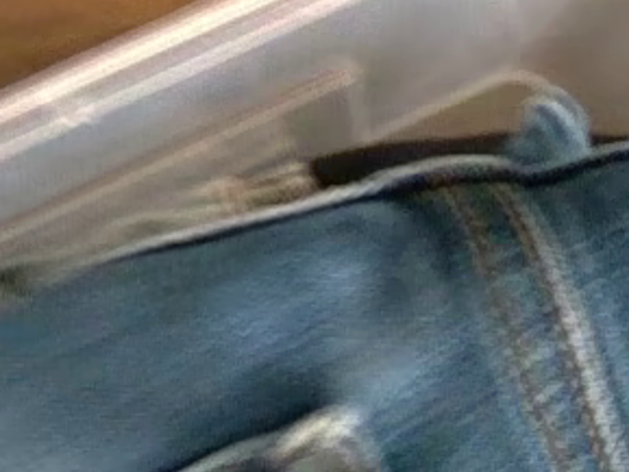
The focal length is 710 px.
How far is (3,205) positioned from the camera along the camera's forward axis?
0.268 meters

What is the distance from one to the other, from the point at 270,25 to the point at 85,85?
7.1cm

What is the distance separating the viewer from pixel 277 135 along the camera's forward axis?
26.8 cm

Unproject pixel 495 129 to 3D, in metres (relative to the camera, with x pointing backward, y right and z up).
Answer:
(-0.266, 0.069, 0.040)

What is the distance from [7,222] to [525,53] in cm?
20.3

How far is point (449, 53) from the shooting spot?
0.270 metres

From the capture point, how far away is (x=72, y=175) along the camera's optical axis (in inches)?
10.55

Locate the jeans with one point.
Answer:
(599, 396)

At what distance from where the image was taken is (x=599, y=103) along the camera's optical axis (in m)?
0.270

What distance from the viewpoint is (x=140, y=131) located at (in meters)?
0.269

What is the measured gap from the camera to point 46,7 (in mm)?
271

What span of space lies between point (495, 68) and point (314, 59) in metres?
0.069

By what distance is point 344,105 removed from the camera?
10.59 inches

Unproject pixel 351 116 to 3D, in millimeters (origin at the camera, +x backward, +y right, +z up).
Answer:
(-269, 15, 44)
